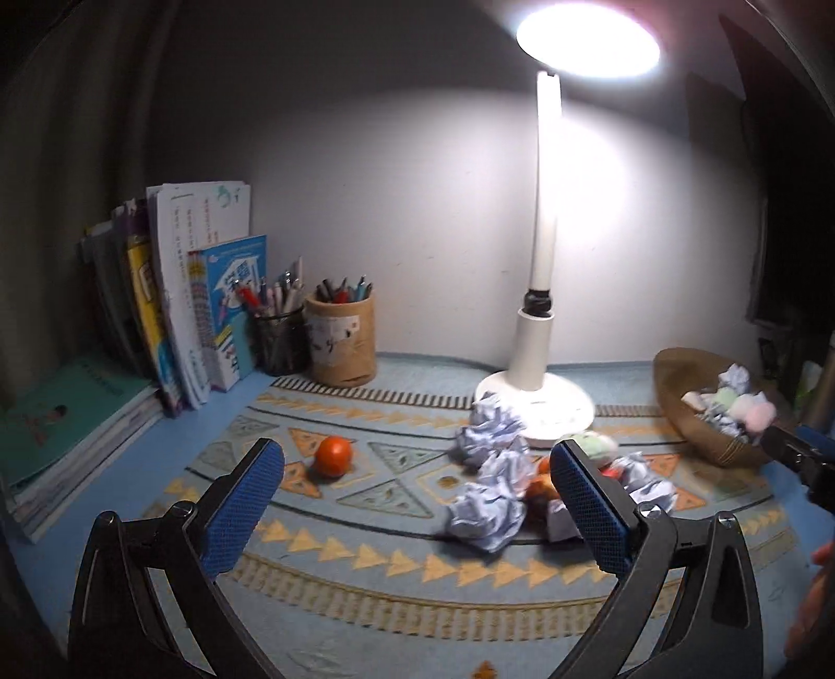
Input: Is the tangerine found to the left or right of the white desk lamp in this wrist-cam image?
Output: left
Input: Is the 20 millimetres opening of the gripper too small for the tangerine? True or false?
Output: true
